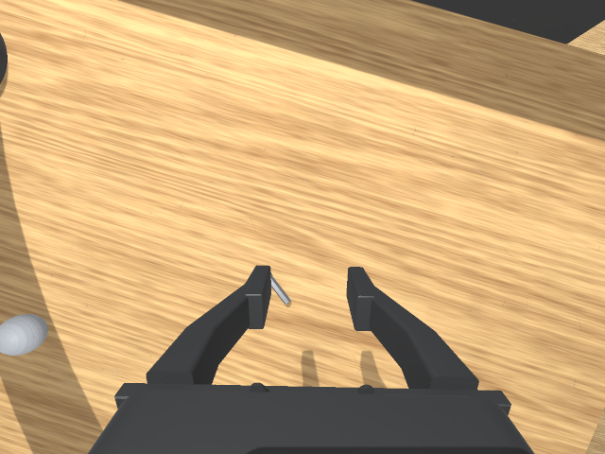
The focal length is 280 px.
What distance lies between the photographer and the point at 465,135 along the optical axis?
0.277 metres

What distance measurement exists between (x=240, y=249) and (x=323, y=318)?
113mm

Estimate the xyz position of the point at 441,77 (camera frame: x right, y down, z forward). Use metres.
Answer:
(0.135, -0.145, 0.274)

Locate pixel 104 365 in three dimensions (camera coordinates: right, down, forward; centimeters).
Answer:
(-21.7, 15.2, 31.1)

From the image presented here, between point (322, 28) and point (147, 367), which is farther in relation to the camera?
point (147, 367)

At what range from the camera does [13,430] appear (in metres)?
0.322

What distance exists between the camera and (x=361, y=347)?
0.974 feet

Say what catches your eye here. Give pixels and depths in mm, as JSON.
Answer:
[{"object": "hex key", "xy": [280, 290], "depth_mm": 289}, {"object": "ball", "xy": [22, 334], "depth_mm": 277}]

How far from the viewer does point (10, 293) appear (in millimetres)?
310

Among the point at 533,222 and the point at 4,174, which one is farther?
the point at 4,174

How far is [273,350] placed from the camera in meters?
0.301

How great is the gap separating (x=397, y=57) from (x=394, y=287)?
22.6 cm

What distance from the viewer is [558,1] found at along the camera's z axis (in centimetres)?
44.4

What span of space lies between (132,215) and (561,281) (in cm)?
44.1

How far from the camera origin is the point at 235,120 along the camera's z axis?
28.5 cm

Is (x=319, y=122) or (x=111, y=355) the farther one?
(x=111, y=355)

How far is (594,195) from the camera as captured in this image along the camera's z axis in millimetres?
276

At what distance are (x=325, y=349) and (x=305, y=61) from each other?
29.3 cm
